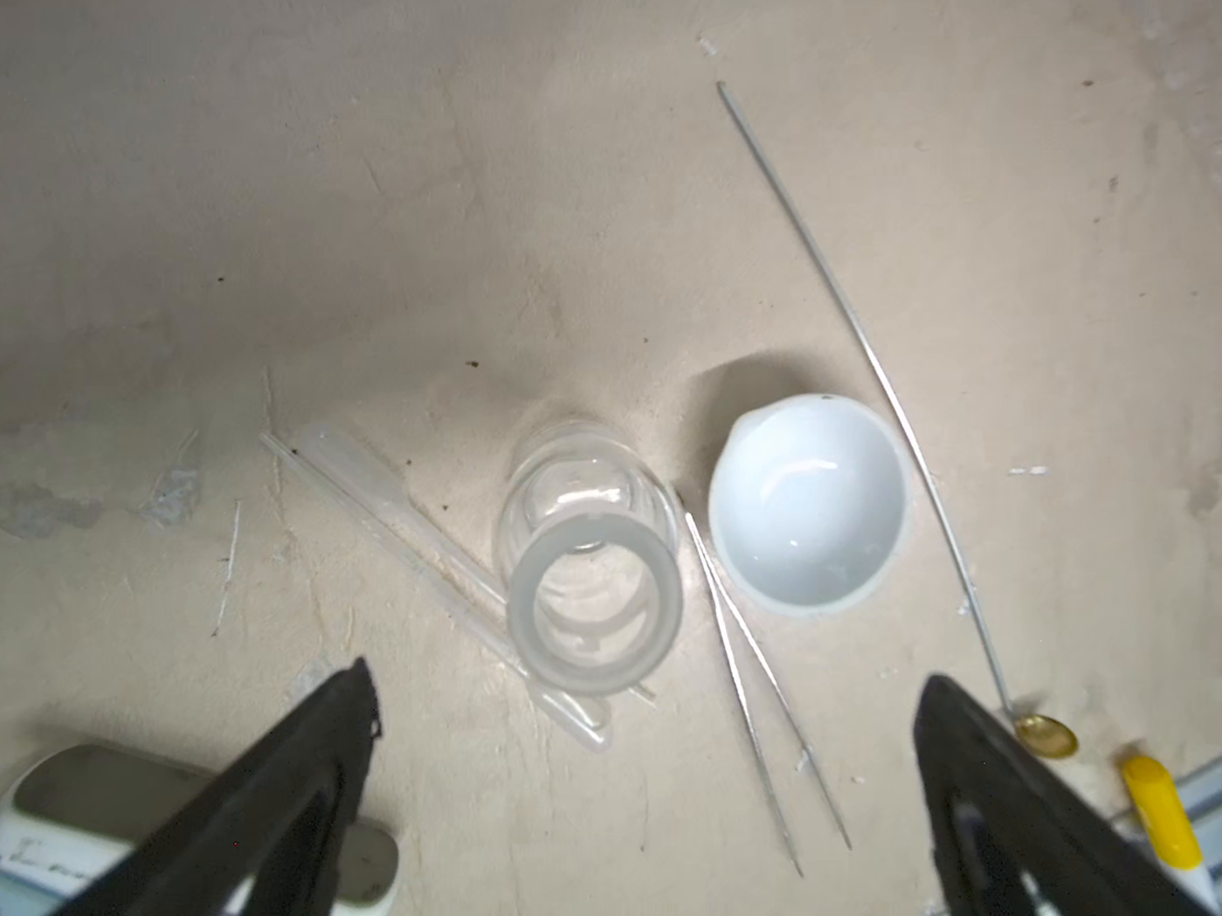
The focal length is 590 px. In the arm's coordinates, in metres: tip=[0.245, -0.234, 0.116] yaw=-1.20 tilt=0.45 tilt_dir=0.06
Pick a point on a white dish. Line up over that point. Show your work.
White dish: pixel (805, 504)
Going straight down, the gripper lands at: (592, 528)
Offset right in the picture ≈ 0.068 m
Offset up in the picture ≈ 0.009 m
Picture right, in the arm's axes = (cos(yaw), sin(yaw)) = (cos(-1.20), sin(-1.20)) = (0.362, -0.932)
Picture up, in the arm's axes = (-sin(yaw), cos(yaw)) = (0.932, 0.362)
Move = offset right · picture right + offset up · picture up = 0.068 · (0.362, -0.932) + 0.009 · (0.932, 0.362) = (0.033, -0.060) m
Target = tip + move = (0.245, -0.234) + (0.033, -0.060) = (0.278, -0.294) m
Length of the move = √(0.033² + (-0.060)²) = 0.068 m
Lined up before moving (within 0.02 m)? 0.068 ≥ 0.02, so no
